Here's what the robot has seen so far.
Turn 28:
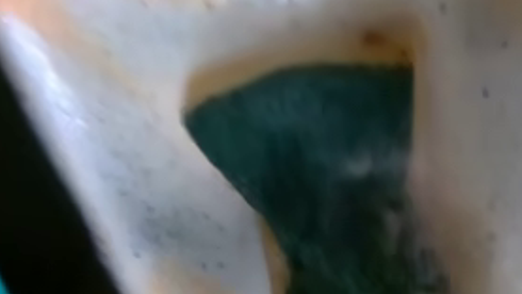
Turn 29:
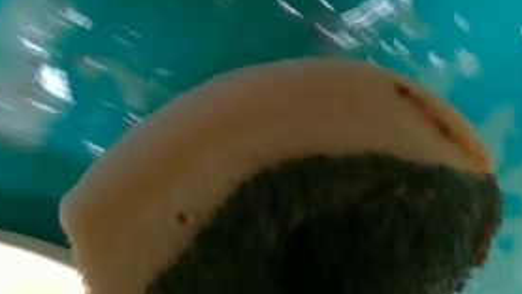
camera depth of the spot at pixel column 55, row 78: 15.6 cm.
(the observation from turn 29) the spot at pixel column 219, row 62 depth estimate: 15.4 cm.
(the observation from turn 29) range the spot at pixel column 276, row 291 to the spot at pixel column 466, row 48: 10.7 cm.
